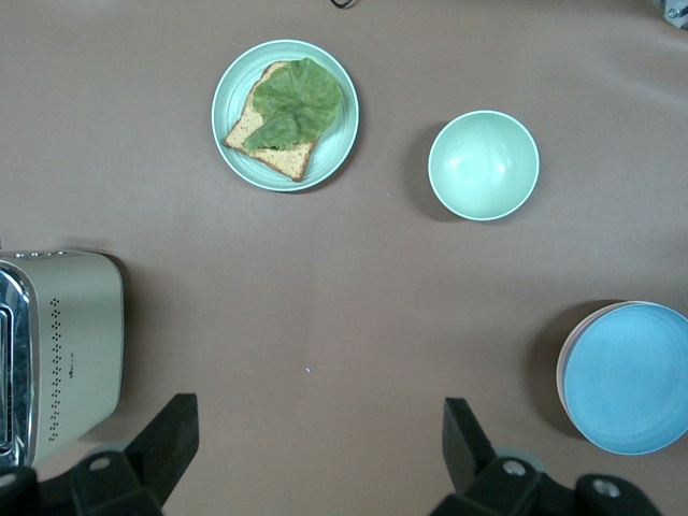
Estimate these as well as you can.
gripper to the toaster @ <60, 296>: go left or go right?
Left
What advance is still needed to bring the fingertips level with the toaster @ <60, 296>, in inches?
12.2 in
